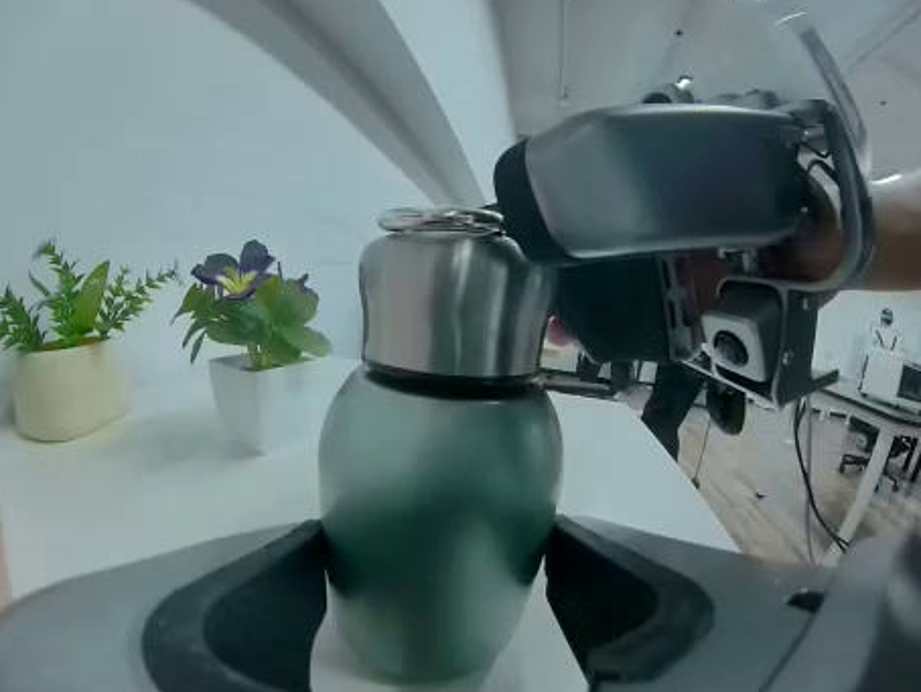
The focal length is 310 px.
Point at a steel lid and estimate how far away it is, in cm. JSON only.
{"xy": [439, 293], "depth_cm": 5.7}
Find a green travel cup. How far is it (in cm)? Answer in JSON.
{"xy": [439, 526], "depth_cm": 5.9}
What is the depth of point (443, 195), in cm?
138.3
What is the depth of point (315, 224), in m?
0.614
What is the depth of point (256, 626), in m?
0.046
